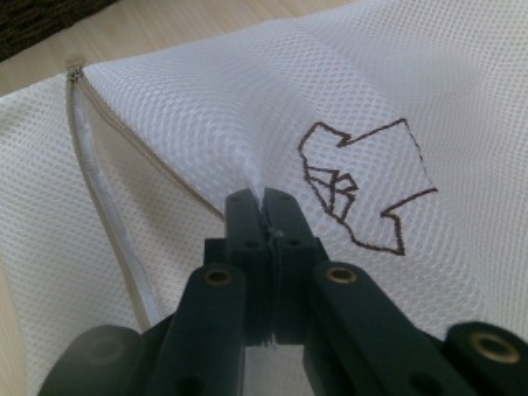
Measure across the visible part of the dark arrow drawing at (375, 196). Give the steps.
Real size ≈ 6.4 cm
Opposite edges: (349, 134), (399, 254)
Size in the image = √((399 - 349)² + (254 - 134)²) = 130 px
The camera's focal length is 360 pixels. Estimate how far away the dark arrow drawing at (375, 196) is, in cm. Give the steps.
Depth = focal length × real size / size in the image = 360 × 6.4 / 130 = 17.7 cm
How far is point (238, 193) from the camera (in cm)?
12.0
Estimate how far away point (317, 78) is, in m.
0.193
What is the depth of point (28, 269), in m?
0.185
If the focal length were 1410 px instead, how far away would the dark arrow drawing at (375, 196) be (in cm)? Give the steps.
Depth = focal length × real size / size in the image = 1410 × 6.4 / 130 = 69.4 cm
